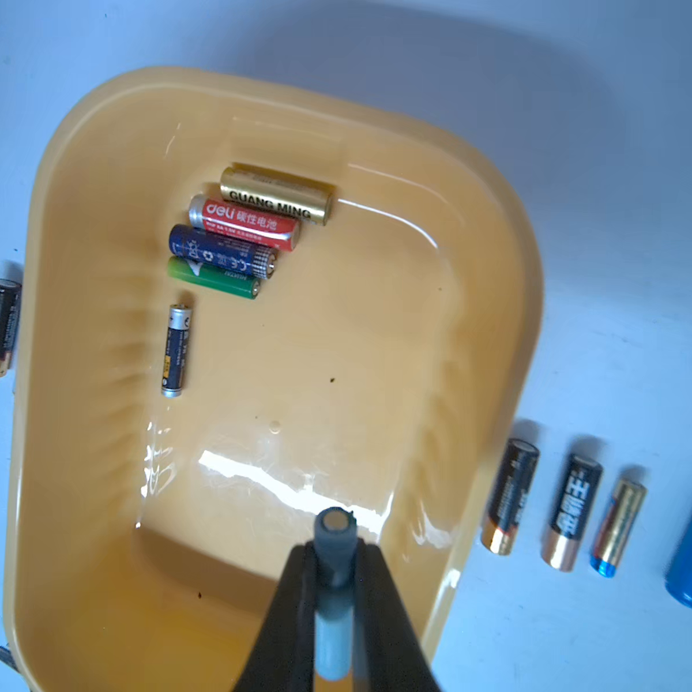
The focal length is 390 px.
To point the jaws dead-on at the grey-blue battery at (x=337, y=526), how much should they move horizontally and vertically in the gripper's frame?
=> right: 0.2 centimetres and up: 1.4 centimetres
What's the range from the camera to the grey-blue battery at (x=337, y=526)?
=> 8.8 centimetres
